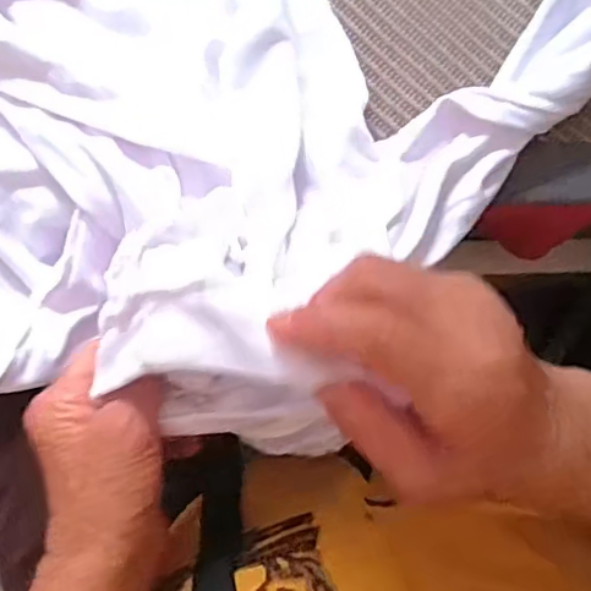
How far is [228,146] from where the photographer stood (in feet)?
1.34

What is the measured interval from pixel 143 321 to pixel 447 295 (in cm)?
13.7

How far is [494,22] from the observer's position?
1.489 ft

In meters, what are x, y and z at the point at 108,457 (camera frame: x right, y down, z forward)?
(-0.085, 0.073, 0.330)

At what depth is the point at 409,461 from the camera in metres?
0.26

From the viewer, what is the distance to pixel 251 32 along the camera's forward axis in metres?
0.41

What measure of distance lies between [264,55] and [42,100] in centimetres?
12.9

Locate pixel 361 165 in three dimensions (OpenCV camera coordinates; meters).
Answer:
(0.039, -0.077, 0.425)

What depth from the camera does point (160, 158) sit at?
407 mm

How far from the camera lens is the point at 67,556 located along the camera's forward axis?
325 mm

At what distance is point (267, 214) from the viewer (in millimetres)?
402

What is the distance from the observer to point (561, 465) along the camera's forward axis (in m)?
0.28

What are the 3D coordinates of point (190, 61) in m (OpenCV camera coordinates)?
(-0.062, -0.137, 0.415)

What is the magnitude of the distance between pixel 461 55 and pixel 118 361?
28.4 centimetres

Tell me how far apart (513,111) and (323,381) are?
9.28 inches

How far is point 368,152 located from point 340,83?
46 mm

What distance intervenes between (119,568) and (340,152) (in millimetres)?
250

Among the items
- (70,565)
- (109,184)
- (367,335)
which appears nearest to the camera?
(367,335)

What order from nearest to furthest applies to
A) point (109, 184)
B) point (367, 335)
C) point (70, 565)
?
point (367, 335)
point (70, 565)
point (109, 184)

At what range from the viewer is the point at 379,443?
26.5 cm

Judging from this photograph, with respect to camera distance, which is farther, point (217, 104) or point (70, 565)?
point (217, 104)

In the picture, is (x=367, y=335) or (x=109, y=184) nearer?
(x=367, y=335)
